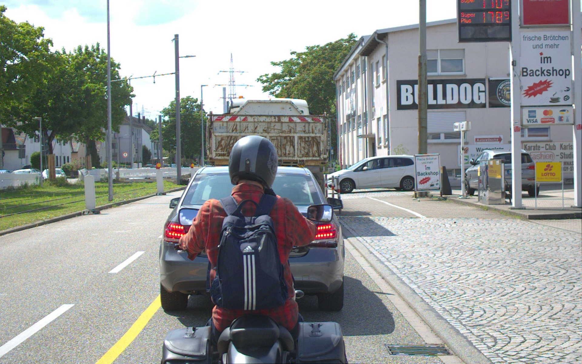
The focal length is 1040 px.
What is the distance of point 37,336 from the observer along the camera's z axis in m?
9.14

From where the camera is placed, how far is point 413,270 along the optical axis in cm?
1415

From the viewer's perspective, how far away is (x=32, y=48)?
202ft

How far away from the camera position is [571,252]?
51.0 feet

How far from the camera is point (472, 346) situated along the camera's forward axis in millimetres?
8562

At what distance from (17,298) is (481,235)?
1004 centimetres

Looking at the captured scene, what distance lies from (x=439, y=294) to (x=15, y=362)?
529 cm

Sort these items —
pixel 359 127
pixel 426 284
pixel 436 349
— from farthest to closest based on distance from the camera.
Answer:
1. pixel 359 127
2. pixel 426 284
3. pixel 436 349

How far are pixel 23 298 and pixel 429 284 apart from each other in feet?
15.8

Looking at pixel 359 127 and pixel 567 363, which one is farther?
pixel 359 127

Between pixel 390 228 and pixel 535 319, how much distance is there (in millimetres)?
12628

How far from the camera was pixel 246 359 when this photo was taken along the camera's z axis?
15.2 ft

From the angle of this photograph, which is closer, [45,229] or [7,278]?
[7,278]

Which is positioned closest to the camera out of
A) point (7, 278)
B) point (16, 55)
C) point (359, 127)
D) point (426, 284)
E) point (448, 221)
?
point (426, 284)

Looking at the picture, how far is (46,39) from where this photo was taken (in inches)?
2330

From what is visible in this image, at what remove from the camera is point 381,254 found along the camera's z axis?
1661 cm

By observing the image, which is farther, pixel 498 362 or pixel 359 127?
pixel 359 127

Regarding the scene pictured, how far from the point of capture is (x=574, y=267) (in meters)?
13.6

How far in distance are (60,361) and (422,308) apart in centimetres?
420

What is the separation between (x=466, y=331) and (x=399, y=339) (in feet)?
2.02

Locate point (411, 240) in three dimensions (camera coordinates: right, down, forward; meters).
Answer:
(2.24, 1.14, 18.96)

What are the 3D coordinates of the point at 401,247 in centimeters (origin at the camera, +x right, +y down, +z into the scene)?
(190, 116, 1764)

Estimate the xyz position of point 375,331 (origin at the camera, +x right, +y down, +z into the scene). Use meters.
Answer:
(0.78, 1.38, 9.46)
